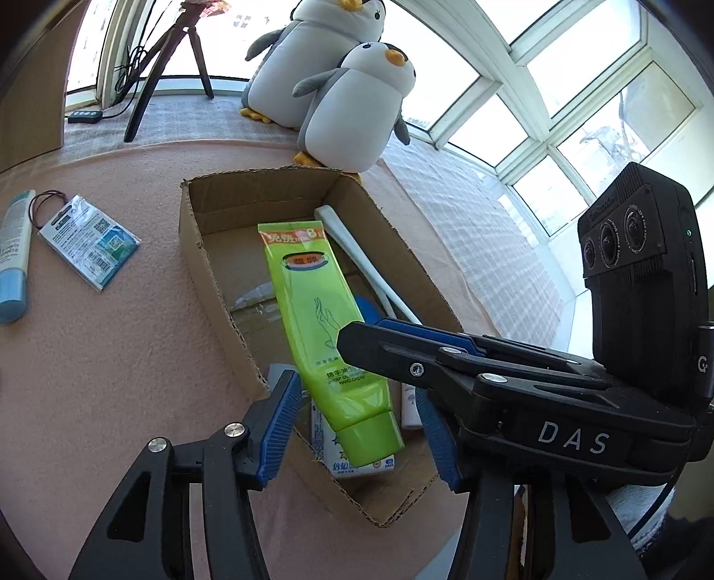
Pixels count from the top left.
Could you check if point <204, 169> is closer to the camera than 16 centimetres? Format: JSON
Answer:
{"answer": false}
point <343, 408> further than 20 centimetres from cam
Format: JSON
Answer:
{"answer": false}
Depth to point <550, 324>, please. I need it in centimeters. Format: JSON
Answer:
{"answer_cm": 59.9}
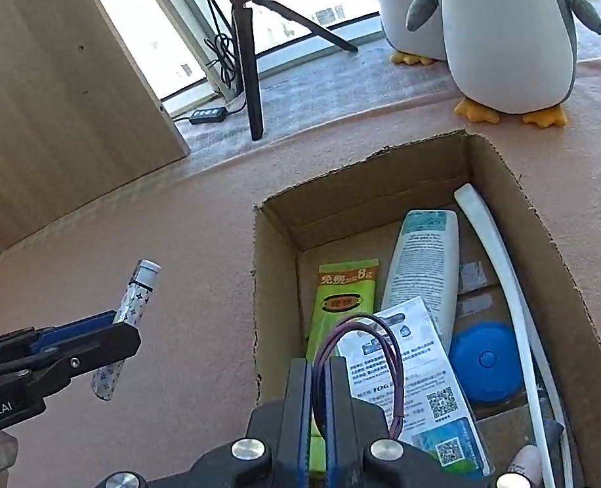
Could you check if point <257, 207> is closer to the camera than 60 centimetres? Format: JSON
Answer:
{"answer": true}
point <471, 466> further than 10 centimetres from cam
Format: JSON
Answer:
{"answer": true}
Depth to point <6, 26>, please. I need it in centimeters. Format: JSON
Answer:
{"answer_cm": 38.7}
